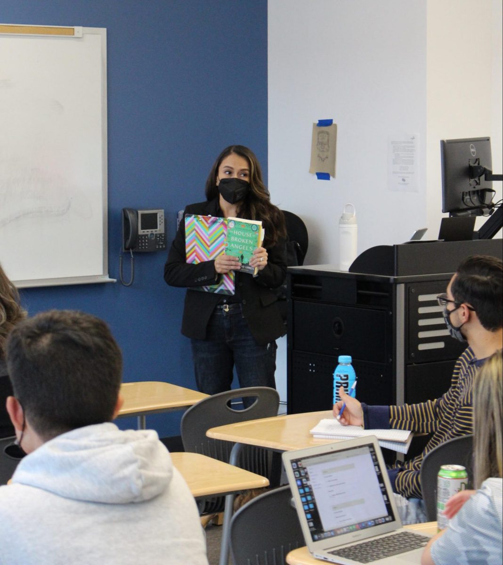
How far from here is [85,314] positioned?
2702 mm

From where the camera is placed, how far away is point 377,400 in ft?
20.8

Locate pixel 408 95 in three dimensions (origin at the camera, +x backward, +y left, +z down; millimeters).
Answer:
(-7940, -832, -991)

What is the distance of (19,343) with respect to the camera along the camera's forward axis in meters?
2.52

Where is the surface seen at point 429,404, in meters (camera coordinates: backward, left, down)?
(-4.96, -0.59, 0.40)

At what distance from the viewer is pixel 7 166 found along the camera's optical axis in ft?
26.2

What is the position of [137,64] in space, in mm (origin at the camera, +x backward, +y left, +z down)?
(-8769, 668, -1277)

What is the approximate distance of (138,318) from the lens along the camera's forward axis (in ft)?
29.4

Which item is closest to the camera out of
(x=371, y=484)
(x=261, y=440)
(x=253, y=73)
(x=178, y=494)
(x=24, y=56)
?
(x=178, y=494)

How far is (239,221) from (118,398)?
171 inches

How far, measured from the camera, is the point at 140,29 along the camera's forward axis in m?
8.76

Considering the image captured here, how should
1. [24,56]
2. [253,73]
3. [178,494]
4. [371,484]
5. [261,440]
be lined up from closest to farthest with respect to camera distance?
[178,494] < [371,484] < [261,440] < [24,56] < [253,73]

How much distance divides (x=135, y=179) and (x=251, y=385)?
76.7 inches

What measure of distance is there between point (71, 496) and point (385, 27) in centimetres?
613

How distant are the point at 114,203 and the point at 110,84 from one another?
0.69 meters

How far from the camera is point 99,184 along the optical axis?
8.54 meters

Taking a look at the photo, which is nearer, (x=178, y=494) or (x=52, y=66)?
(x=178, y=494)

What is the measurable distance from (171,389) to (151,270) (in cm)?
272

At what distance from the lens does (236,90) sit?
9448 millimetres

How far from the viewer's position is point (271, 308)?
24.4 ft

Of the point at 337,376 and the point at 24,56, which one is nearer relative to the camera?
the point at 337,376

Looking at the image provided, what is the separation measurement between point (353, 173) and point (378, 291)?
227 cm
